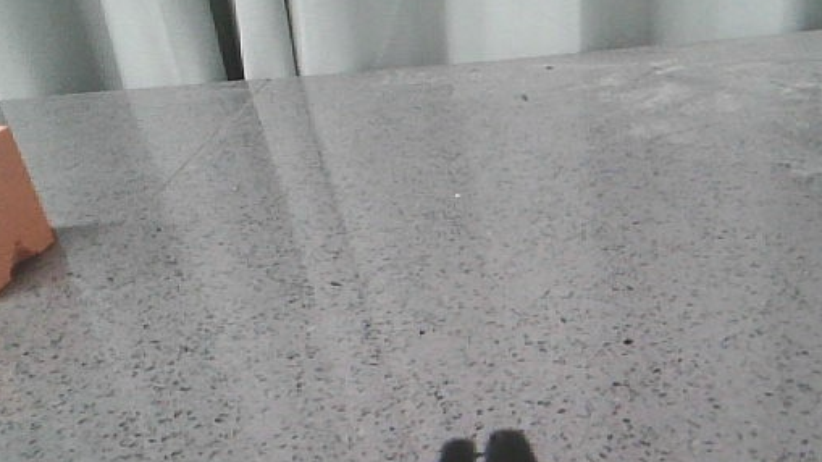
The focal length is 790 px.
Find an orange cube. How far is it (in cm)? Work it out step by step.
Location: (4, 215)
Edge pixels: (12, 133), (12, 278)
Apparent size = 278 - 133 = 145 px
Real size ≈ 6.6 cm
Depth = focal length * real size / apparent size = 790 * 6.6 / 145 = 36.0 cm
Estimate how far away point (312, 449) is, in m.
0.240
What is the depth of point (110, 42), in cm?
66.5
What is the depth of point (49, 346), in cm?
30.8
